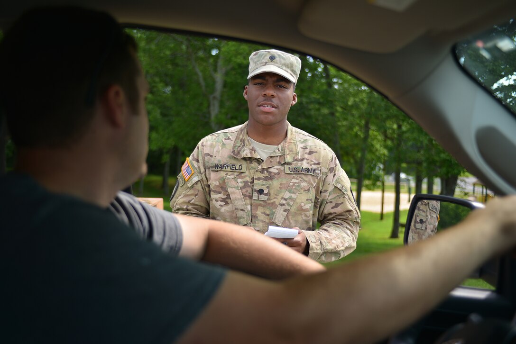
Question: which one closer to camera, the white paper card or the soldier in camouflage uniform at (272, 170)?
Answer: white paper card

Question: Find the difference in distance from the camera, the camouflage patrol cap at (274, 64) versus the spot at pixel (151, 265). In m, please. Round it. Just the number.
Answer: 1.3

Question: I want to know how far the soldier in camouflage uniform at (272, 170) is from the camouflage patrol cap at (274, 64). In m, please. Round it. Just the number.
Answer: 0.4

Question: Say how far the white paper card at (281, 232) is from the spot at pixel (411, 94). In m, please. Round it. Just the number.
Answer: 0.7

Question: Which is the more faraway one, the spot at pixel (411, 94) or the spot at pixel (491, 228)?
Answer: spot at pixel (411, 94)

